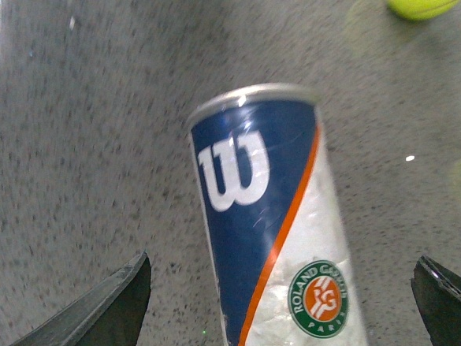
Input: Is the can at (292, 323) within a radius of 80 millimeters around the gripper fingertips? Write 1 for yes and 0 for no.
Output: 1
